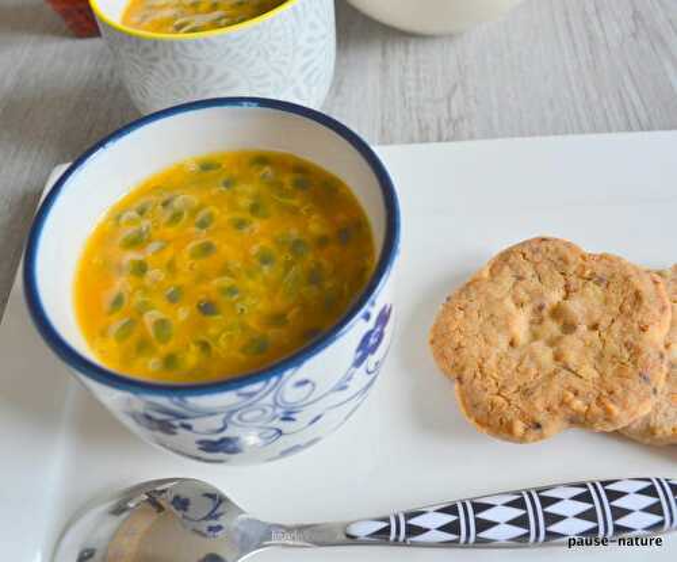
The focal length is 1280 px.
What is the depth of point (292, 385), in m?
0.297
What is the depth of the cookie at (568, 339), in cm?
31.9
